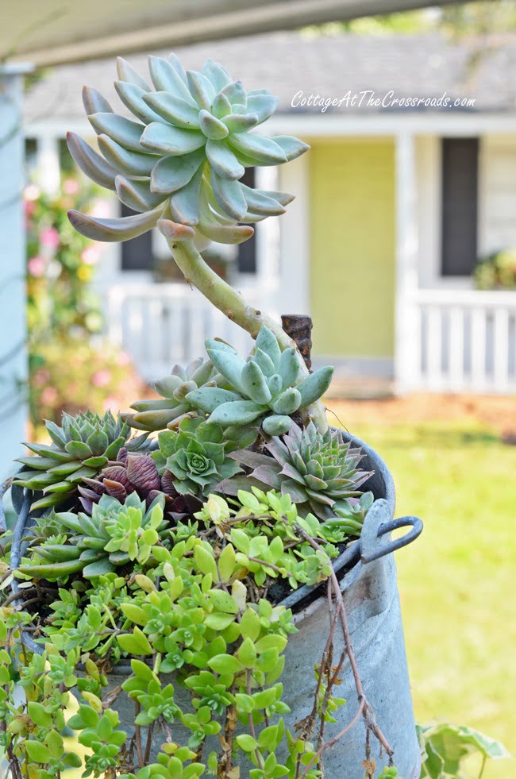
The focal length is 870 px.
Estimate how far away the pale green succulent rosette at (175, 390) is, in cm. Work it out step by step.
Edges: (132, 427), (211, 363)
Actual size ~ 12.2 cm
Apparent size = sqrt((211 - 132)**2 + (427 - 363)**2) = 102 px
Distance = focal length * actual size / apparent size = 870 * 12.2 / 102 = 104.1 cm
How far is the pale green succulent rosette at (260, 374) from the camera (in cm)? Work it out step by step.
Edges: (206, 341), (311, 406)
Actual size ~ 13.1 cm
Apparent size = sqrt((311 - 206)**2 + (406 - 341)**2) = 123 px
Distance = focal length * actual size / apparent size = 870 * 13.1 / 123 = 92.7 cm
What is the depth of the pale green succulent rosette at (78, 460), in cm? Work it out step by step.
Edges: (12, 486), (112, 413)
Actual size ~ 14.0 cm
Apparent size = sqrt((112 - 12)**2 + (486 - 413)**2) = 124 px
Distance = focal length * actual size / apparent size = 870 * 14.0 / 124 = 98.2 cm
